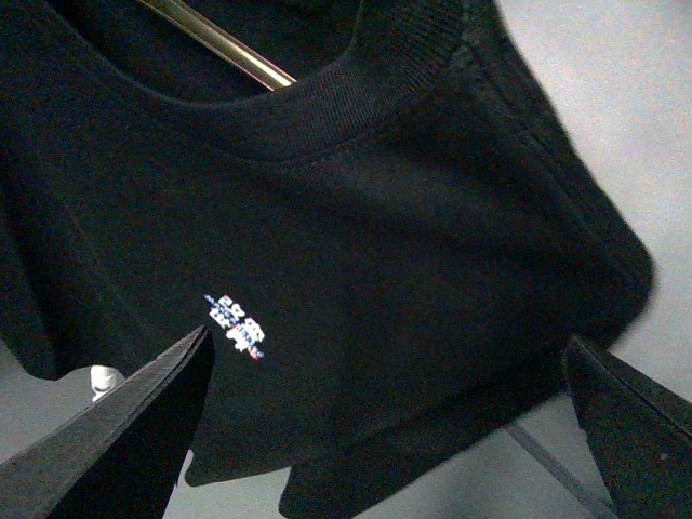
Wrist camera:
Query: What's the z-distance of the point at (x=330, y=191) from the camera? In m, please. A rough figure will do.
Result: ~0.13 m.
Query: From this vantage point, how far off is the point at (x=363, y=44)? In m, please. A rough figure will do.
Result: ~0.10 m.
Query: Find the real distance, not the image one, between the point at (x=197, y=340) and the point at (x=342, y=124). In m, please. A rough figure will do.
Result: ~0.06 m.
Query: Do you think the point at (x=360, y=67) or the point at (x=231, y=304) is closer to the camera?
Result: The point at (x=360, y=67).
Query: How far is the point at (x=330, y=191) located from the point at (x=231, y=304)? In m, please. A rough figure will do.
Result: ~0.11 m.
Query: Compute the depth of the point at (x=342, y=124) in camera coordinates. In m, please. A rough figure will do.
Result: ~0.11 m.
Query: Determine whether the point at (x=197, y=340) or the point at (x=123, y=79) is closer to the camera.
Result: The point at (x=197, y=340).
